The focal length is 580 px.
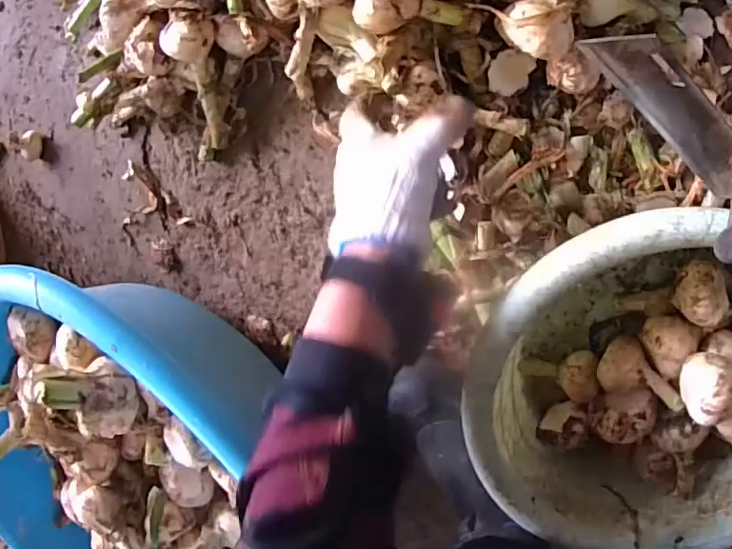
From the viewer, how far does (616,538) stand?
451 mm

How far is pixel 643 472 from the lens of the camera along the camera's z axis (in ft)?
1.59

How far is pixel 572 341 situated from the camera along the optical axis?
490 mm

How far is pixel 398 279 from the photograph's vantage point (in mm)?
367

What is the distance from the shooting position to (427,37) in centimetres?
42.5

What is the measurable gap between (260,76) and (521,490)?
43.3cm

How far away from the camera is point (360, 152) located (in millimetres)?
381

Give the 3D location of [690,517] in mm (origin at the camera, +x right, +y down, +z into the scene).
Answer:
(281, 237, 447)

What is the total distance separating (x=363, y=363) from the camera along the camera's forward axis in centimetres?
35.2

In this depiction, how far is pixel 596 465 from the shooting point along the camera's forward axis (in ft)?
1.67

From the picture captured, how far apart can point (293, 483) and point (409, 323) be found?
0.448 ft

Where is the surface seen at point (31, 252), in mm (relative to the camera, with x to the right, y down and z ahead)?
(-460, -14, 694)

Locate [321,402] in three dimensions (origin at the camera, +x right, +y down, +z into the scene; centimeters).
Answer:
(-2.7, 7.1, 32.5)

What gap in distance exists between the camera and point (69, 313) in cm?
41.2
